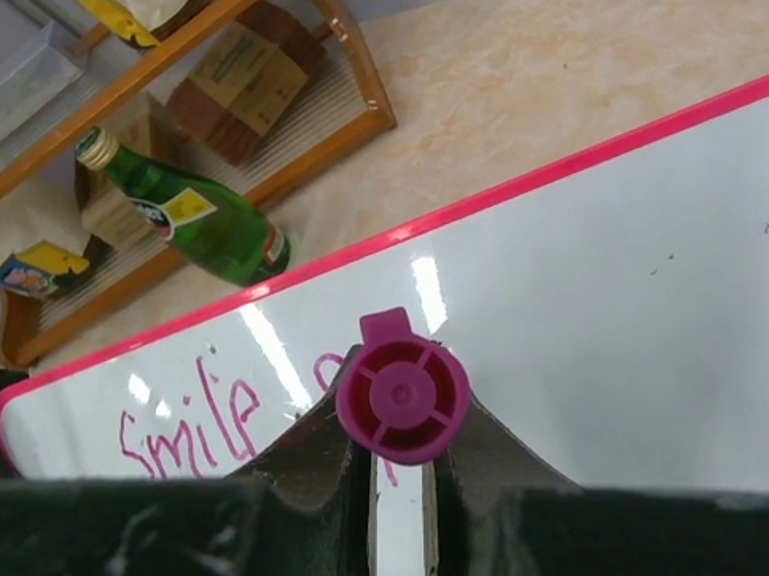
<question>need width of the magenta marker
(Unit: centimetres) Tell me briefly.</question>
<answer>I'd estimate 1.6 cm.</answer>
